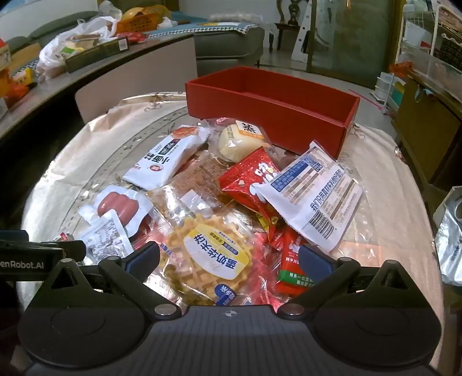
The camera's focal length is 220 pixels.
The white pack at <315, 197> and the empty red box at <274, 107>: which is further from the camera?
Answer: The empty red box
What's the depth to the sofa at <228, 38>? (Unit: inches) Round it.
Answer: ~29 in
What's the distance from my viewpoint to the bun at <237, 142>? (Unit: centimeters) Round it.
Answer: ~24 cm
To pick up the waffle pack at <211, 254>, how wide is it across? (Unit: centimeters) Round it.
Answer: ~8 cm
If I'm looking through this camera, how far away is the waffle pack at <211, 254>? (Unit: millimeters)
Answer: ~173 mm
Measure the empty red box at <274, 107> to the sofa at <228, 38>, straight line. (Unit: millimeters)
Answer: ~713 mm
